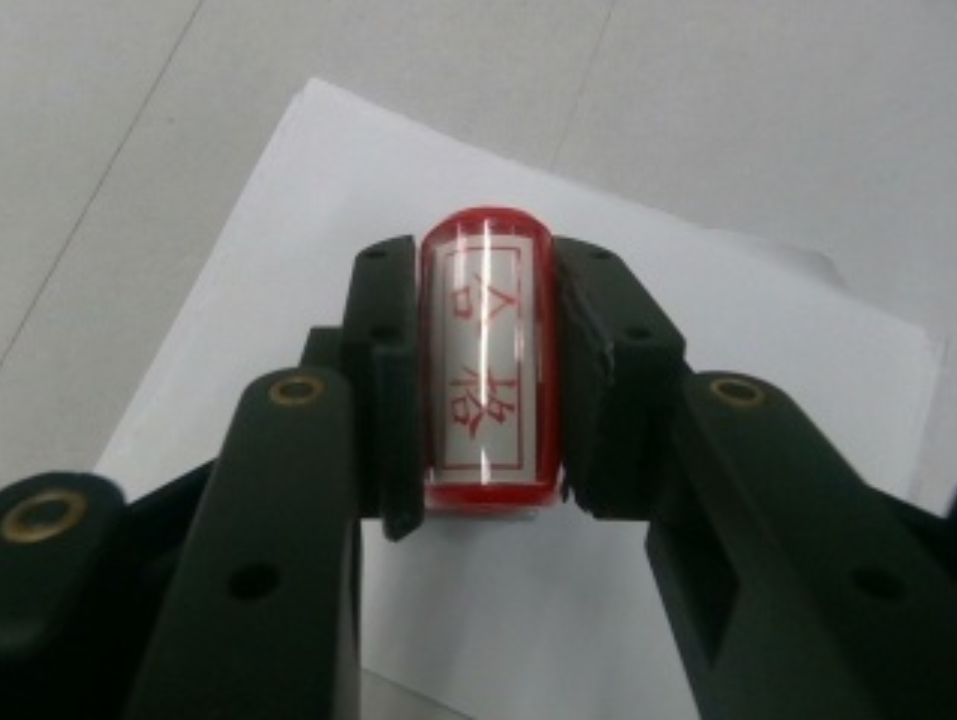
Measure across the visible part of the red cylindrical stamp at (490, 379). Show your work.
Actual span ≈ 4.8 cm
Opposite edges: (483, 208), (496, 509)
Apparent span = √((496 - 483)² + (509 - 208)²) = 301 px
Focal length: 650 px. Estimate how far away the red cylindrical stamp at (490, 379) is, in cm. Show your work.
Depth = focal length × actual span / apparent span = 650 × 4.8 / 301 = 10.4 cm
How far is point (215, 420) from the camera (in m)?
0.13
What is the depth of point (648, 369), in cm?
8.2
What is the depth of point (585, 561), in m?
0.12
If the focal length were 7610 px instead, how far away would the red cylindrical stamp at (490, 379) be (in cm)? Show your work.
Depth = focal length × actual span / apparent span = 7610 × 4.8 / 301 = 121.4 cm
